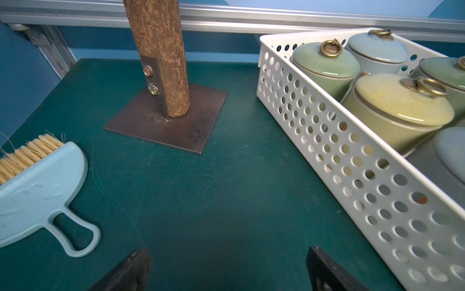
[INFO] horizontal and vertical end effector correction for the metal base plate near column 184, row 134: left by 6.1 cm, then up by 1.3 cm
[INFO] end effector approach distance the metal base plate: 14.7 cm
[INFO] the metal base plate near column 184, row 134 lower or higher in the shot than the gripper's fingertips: higher
